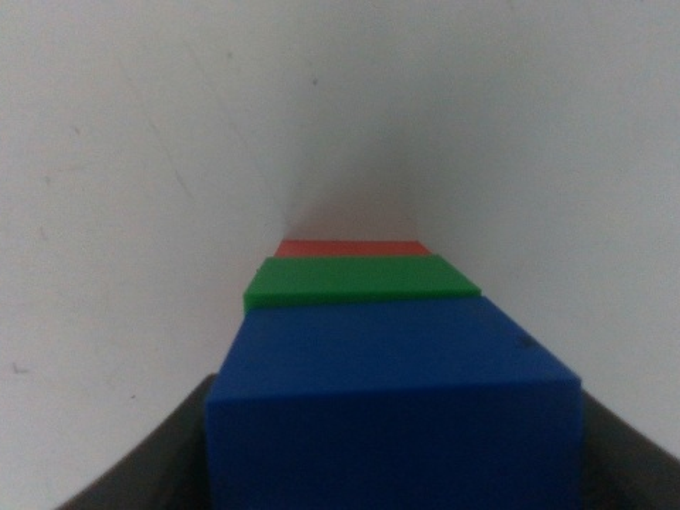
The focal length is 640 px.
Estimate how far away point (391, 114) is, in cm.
22.7
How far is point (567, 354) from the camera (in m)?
0.244
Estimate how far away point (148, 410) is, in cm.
23.7
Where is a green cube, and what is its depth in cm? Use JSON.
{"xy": [357, 281], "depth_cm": 17.6}
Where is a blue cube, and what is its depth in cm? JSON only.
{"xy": [393, 411], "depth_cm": 9.8}
